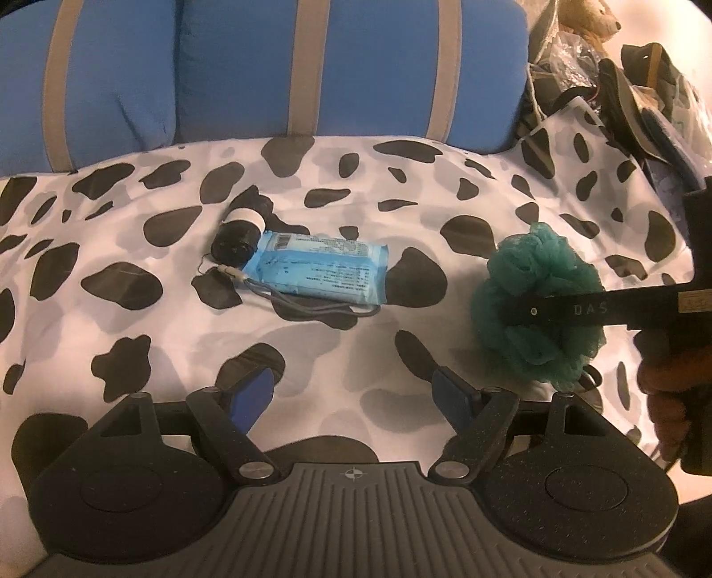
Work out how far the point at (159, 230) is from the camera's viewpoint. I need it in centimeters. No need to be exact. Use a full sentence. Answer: The point at (159, 230) has a depth from the camera of 29 centimeters.
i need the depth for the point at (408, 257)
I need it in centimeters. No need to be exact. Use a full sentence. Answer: The point at (408, 257) is at a depth of 33 centimeters.
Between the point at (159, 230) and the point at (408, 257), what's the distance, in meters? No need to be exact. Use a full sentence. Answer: The real-world distance between the point at (159, 230) and the point at (408, 257) is approximately 0.26 meters.
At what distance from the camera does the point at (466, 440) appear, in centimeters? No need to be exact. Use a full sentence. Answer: In this image, the depth of the point at (466, 440) is roughly 7 centimeters.
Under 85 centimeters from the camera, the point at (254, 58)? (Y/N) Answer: Y.
